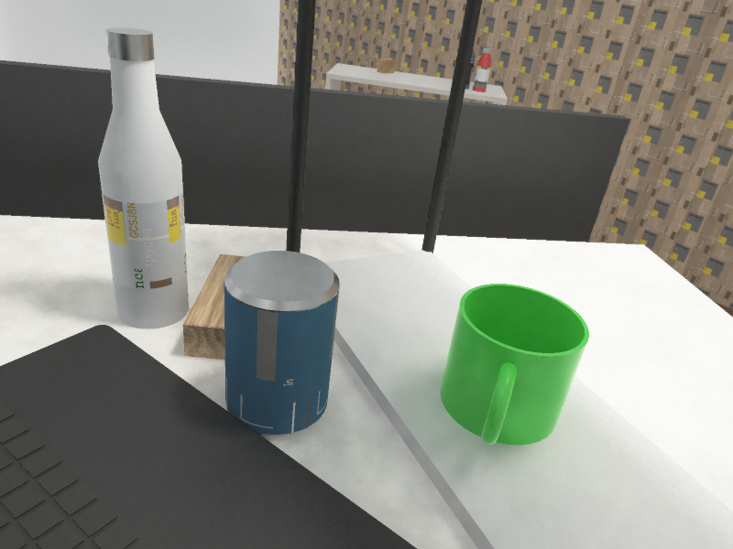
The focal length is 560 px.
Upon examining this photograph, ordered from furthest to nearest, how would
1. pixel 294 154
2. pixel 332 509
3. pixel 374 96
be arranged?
1. pixel 374 96
2. pixel 294 154
3. pixel 332 509

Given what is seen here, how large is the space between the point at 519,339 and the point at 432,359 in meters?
0.071

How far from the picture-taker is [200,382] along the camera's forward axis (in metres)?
0.425

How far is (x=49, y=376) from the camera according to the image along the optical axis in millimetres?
395

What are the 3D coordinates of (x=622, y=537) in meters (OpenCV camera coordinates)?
(0.151, 0.155, 0.330)

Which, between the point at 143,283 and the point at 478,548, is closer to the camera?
the point at 478,548

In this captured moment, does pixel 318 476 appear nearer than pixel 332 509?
No

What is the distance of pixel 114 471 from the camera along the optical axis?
333 millimetres

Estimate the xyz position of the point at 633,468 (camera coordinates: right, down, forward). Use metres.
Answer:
(0.181, 0.131, 0.380)

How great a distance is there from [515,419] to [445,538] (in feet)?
0.295

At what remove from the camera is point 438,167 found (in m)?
0.587

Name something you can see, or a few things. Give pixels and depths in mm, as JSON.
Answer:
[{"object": "mug", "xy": [530, 371], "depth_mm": 354}, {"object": "bottle", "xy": [142, 191], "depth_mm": 415}, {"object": "can", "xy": [278, 339], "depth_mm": 343}]

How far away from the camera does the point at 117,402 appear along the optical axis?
15.02 inches

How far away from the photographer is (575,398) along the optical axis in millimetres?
437

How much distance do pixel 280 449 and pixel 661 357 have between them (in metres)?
0.369

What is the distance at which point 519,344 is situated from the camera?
44.3 cm

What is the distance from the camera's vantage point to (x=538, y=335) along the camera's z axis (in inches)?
16.96

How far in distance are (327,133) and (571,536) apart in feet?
1.925
